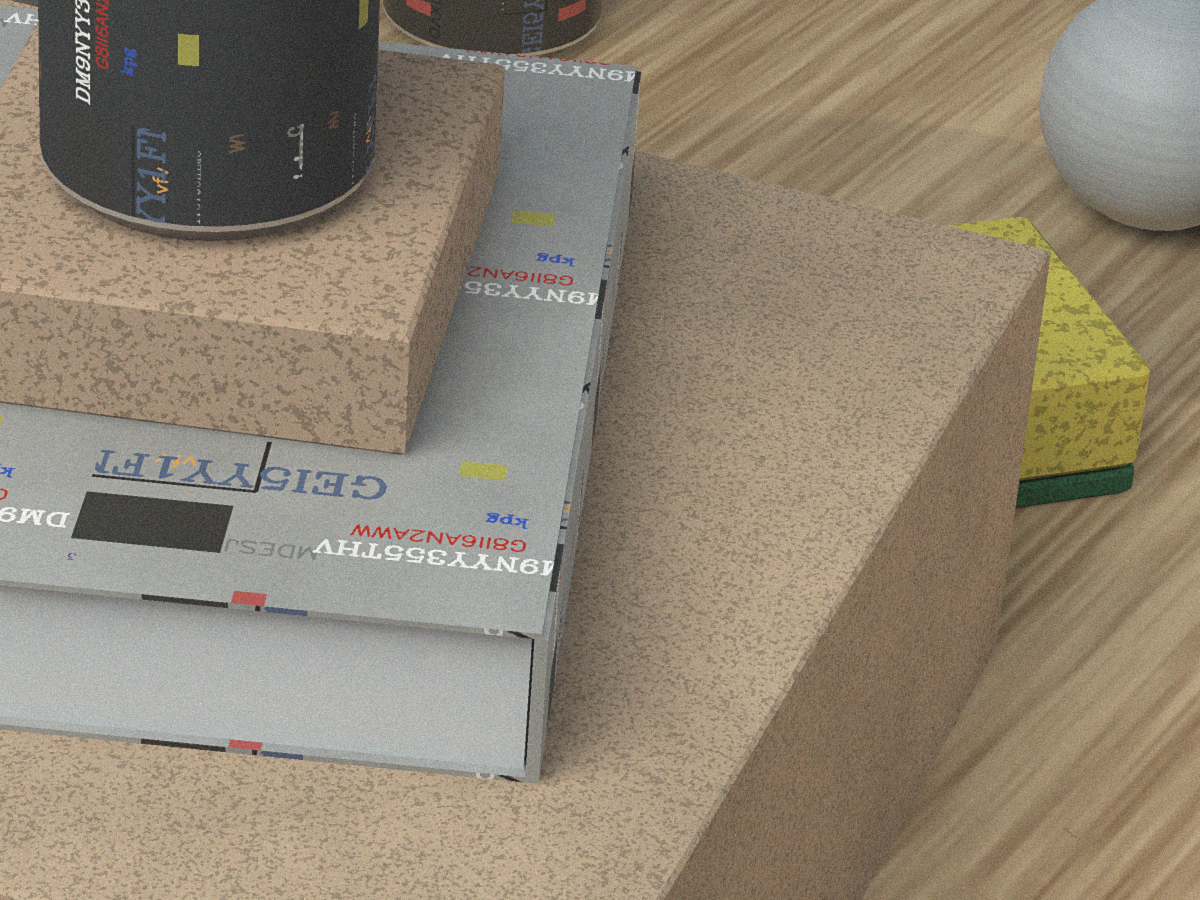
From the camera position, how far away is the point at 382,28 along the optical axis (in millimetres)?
1022

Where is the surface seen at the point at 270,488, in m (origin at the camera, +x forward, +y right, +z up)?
(0.640, -0.050, -0.006)

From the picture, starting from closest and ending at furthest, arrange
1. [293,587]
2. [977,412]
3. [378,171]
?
[293,587], [378,171], [977,412]

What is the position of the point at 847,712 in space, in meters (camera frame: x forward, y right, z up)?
(0.700, 0.041, -0.043)

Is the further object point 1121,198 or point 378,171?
point 1121,198

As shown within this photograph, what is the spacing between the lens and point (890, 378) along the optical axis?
73.0cm

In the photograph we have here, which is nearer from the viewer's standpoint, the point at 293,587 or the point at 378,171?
the point at 293,587

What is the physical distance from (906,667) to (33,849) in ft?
0.62

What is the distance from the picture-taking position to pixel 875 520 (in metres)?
0.69

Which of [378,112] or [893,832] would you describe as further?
[893,832]

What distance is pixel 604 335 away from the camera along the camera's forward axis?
71.1 cm

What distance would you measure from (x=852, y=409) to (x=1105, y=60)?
0.772 ft

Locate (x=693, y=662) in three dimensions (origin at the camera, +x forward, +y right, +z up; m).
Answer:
(0.656, 0.015, -0.033)

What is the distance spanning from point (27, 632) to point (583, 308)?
0.383ft

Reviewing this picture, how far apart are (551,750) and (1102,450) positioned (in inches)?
10.04

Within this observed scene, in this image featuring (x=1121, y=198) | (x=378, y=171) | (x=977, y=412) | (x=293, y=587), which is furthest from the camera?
(x=1121, y=198)

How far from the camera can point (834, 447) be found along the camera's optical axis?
710mm

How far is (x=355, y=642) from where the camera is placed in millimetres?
619

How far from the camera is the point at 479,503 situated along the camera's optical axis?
641mm

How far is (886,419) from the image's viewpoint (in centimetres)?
71.9

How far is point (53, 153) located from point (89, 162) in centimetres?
1.0

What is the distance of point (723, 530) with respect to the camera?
687 mm

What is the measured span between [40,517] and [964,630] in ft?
0.71
